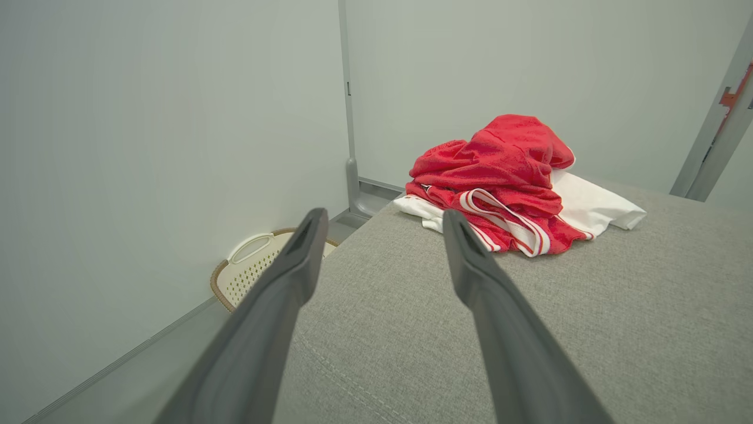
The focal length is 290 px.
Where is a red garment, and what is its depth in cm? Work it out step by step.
Pixel: (482, 177)
Edges: (472, 137), (529, 255)
Size in pixels = √((529 - 472)² + (255 - 137)²) = 131 px
Actual size ≈ 14.5 cm
Depth = focal length × actual size / size in pixels = 290 × 14.5 / 131 = 32.1 cm
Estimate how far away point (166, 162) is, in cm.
48.2
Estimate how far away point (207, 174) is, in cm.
54.5
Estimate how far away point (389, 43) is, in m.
0.866
